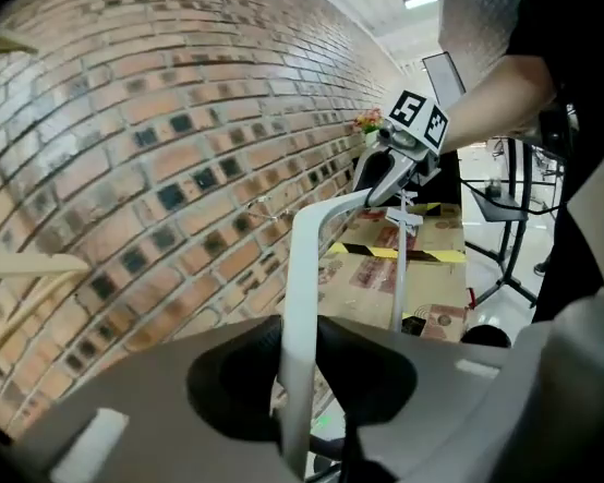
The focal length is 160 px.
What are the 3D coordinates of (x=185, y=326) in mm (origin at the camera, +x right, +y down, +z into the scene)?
(-236, 178, 273)

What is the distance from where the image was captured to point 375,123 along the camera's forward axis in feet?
2.092

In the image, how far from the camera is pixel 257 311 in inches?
15.51

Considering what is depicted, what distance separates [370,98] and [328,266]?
1188mm

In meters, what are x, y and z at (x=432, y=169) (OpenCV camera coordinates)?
(0.216, -0.117, 0.218)

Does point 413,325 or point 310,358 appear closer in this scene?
point 310,358

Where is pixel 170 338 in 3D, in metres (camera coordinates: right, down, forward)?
(-0.263, 0.200, 0.250)

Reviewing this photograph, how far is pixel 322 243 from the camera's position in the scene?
0.549 m

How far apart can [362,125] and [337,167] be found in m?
0.318

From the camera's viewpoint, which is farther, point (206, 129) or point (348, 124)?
point (348, 124)

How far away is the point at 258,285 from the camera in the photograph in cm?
39.4

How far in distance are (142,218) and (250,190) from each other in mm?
228

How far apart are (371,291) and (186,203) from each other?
17.12 inches

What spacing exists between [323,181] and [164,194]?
1.507 ft

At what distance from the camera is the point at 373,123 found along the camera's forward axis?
63.9 cm

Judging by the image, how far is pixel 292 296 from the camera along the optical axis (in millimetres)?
108

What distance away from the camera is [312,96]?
47.8cm

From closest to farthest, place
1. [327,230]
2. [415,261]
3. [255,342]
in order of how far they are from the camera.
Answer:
[255,342]
[415,261]
[327,230]

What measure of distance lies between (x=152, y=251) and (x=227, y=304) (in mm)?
192

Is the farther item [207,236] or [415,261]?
[415,261]

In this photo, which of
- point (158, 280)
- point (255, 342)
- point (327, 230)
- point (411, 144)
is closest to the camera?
point (255, 342)

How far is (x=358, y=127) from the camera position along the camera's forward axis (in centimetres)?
69.2

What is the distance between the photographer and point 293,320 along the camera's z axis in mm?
98
